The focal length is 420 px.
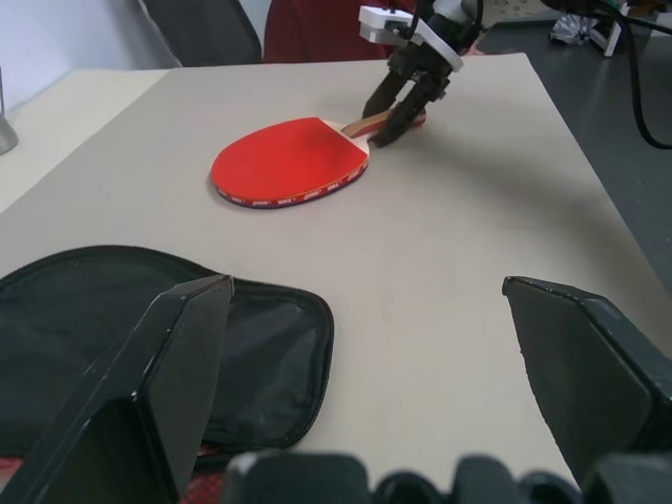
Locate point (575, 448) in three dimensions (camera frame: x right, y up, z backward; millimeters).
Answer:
(44, -35, -74)

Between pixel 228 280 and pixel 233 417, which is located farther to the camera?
pixel 233 417

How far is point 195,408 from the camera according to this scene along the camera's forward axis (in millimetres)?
75

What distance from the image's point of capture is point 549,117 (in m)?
0.462

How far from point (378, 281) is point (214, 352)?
0.752 ft

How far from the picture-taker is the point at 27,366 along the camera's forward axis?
0.271 m

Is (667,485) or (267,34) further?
(267,34)

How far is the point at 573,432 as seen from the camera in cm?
7.4

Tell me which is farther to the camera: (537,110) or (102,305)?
(537,110)

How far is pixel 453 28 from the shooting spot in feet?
1.232

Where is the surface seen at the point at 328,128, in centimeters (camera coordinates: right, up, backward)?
(-0.6, 14.7, -46.7)

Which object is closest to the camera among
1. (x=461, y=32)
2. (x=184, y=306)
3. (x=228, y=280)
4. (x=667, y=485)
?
(x=667, y=485)

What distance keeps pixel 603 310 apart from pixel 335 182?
13.14 inches

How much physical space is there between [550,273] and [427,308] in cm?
9.8

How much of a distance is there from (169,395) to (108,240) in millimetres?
358

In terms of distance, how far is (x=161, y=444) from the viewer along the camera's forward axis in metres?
0.062

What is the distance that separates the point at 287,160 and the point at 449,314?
0.792 ft

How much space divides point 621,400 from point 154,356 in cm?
7.2

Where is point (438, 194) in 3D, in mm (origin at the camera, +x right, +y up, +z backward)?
(98, 59, -384)

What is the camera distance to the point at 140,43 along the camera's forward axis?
1.018 metres

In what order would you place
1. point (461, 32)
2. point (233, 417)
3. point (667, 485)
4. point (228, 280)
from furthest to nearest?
point (461, 32)
point (233, 417)
point (228, 280)
point (667, 485)

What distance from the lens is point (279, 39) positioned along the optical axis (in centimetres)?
88.0

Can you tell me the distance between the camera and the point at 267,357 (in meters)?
0.251
